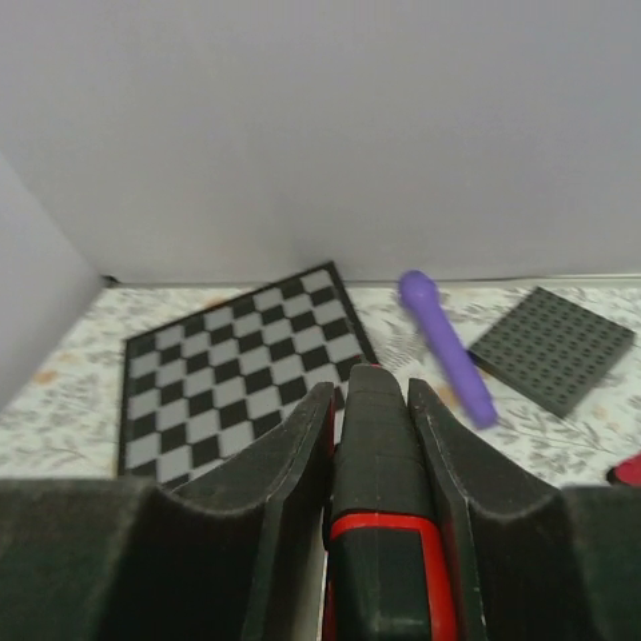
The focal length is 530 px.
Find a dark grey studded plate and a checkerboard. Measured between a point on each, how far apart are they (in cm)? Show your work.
Dark grey studded plate: pixel (552, 347), depth ≈ 56.0 cm
Checkerboard: pixel (212, 377), depth ≈ 64.3 cm
Difference across the image ≈ 39.0 cm
Depth difference = 64.3 - 56.0 = 8.3 cm
Straight-line distance = √(difference across the image² + depth difference²) = √(39.0² + 8.3²) = 39.9 cm
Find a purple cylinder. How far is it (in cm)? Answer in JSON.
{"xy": [418, 290], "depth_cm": 63.9}
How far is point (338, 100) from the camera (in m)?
0.583
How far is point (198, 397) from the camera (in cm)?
62.3
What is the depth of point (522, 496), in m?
0.072
